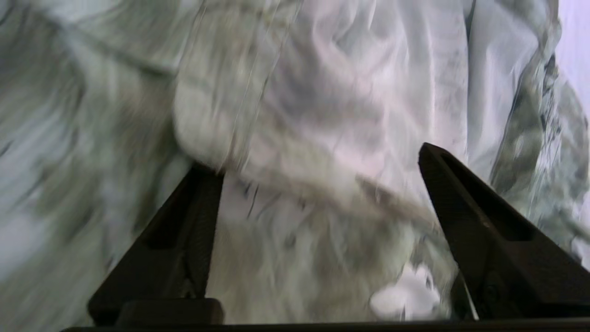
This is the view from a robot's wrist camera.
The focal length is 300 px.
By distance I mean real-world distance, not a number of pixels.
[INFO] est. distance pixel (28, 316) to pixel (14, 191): 44 millimeters
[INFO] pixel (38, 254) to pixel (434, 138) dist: 224 millimeters
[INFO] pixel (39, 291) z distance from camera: 105 millimeters
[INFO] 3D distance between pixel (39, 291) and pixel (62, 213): 28 millimeters
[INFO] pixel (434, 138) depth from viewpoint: 211 millimeters
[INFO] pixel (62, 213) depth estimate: 110 millimeters
